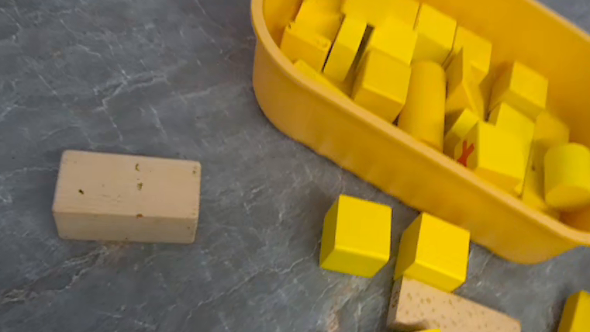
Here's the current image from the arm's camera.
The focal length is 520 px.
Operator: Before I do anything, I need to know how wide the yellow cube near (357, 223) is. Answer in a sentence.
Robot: The real-world width of the yellow cube near (357, 223) is close to 35 mm.
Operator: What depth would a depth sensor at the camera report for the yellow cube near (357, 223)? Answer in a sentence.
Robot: The camera is separated from the yellow cube near (357, 223) by 273 mm.
